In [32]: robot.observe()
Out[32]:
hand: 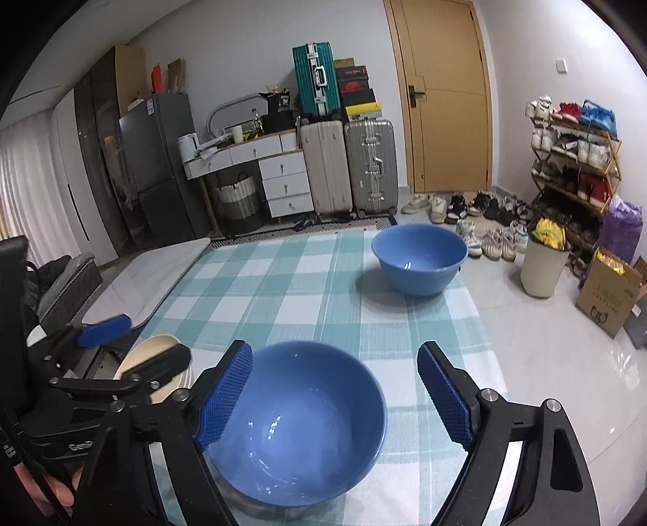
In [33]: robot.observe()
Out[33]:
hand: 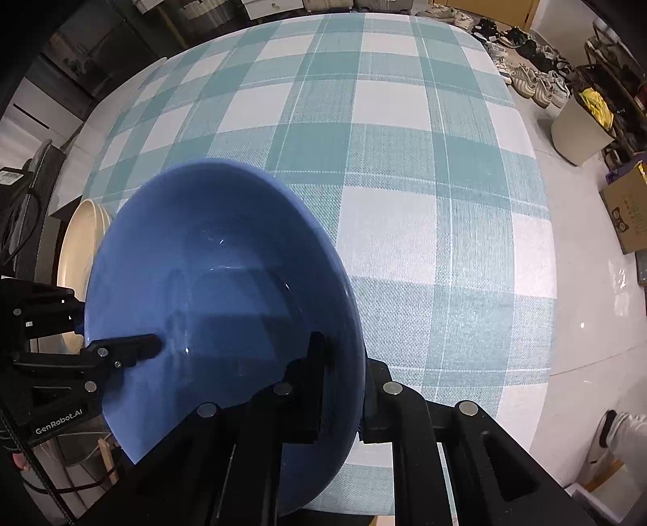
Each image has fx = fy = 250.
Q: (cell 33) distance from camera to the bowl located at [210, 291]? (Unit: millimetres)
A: Estimated at 157 mm.
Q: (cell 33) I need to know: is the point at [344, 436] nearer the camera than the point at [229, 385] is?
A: Yes.
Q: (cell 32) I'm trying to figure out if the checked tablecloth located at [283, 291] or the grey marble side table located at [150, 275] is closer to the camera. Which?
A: The nearer one is the checked tablecloth.
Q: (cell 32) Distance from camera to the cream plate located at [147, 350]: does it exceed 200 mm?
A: Yes.
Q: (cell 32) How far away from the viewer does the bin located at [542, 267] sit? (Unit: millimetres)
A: 827 mm, roughly.
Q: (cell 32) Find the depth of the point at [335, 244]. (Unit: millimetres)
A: Close to 627 mm.
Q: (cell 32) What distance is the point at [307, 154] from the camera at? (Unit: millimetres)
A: Depth: 1602 mm.
